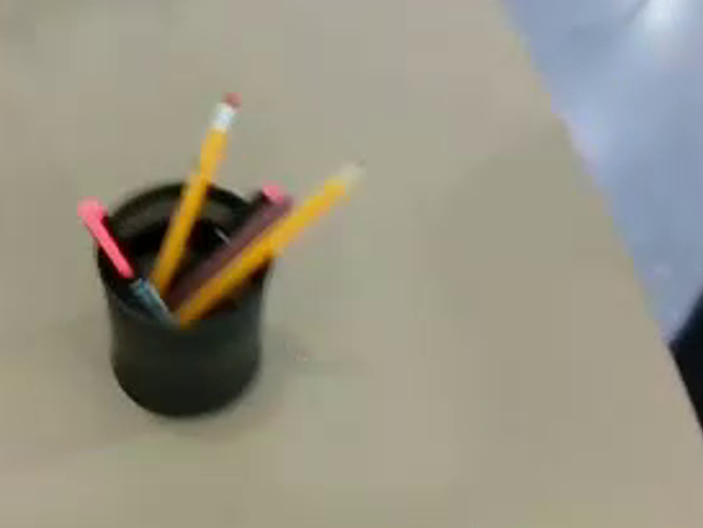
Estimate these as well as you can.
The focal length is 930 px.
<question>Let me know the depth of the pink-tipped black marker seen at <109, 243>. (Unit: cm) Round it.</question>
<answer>41 cm.</answer>
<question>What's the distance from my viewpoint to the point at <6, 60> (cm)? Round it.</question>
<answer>62 cm.</answer>
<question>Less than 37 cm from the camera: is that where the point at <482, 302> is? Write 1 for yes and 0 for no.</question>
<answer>0</answer>
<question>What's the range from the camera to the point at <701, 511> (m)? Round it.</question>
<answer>0.49 m.</answer>
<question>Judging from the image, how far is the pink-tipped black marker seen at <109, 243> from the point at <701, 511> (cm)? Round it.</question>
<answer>35 cm.</answer>
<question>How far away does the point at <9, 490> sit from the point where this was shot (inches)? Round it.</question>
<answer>18 in.</answer>
